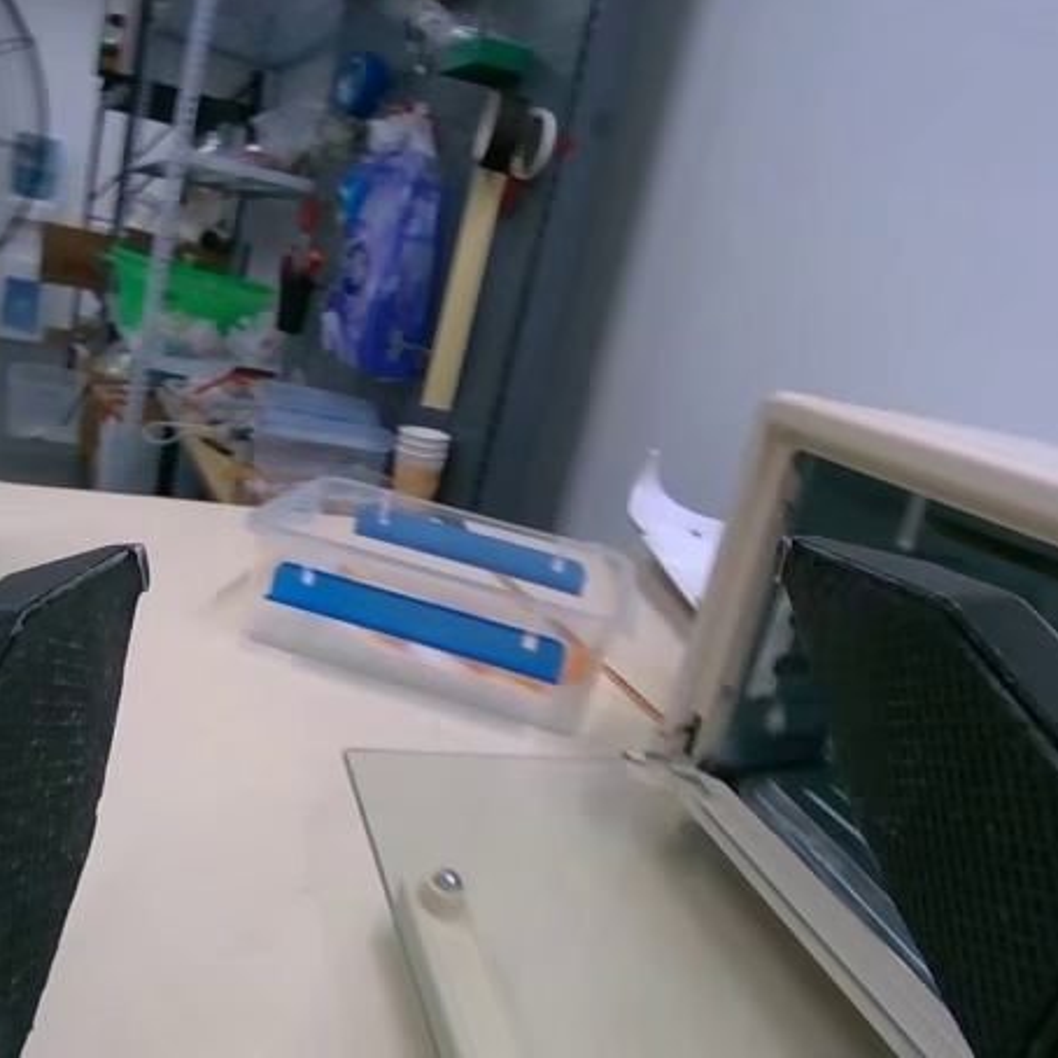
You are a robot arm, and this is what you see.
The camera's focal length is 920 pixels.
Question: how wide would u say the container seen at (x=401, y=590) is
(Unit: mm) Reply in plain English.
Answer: It measures about 180 mm.

